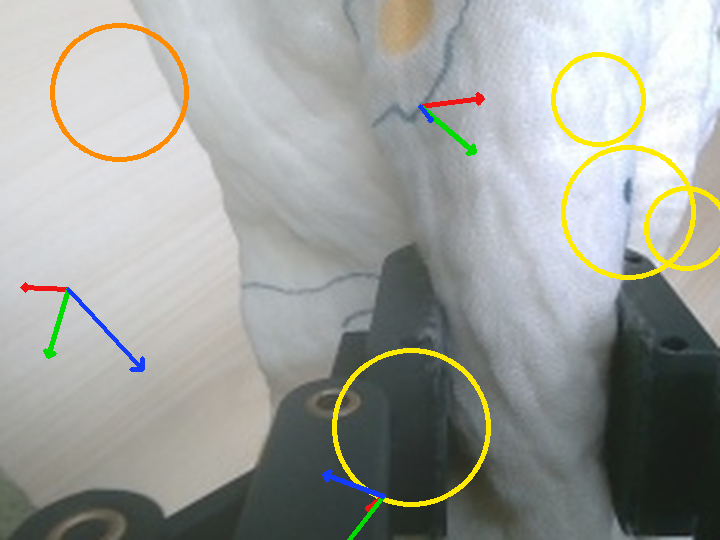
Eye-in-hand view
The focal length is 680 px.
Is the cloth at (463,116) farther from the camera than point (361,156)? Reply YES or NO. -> NO
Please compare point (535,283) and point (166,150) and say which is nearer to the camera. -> point (535,283)
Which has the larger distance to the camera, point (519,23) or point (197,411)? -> point (197,411)
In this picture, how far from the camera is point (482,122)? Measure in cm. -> 7.6 centimetres
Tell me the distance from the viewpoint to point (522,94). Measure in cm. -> 7.4 centimetres
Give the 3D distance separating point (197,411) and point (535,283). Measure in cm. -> 21.8 centimetres
